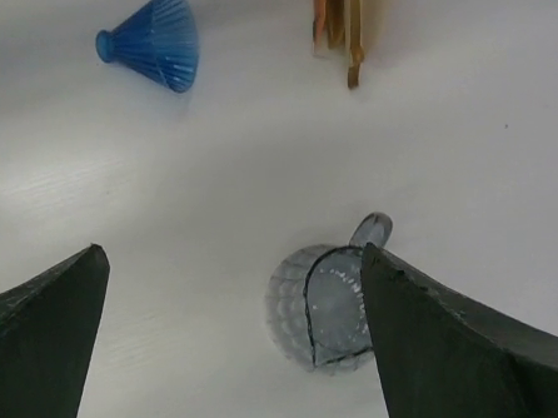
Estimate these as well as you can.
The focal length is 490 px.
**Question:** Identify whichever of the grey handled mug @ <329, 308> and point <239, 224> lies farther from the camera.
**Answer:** point <239, 224>

